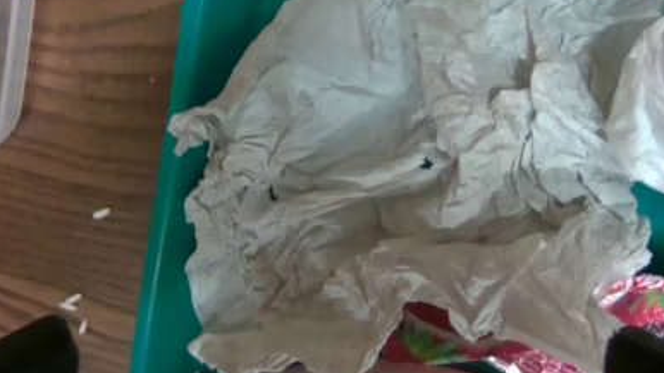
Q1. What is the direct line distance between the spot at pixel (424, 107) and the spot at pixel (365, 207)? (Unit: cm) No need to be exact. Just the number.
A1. 3

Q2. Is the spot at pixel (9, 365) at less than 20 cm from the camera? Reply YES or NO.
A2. YES

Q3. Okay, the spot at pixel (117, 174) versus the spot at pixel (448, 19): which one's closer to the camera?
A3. spot at pixel (448, 19)

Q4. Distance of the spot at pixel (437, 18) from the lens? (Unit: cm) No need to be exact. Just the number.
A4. 13

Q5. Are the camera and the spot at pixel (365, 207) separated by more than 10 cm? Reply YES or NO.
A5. YES

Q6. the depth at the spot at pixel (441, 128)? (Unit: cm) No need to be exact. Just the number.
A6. 13

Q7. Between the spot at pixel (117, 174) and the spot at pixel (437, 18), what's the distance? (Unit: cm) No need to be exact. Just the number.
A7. 11

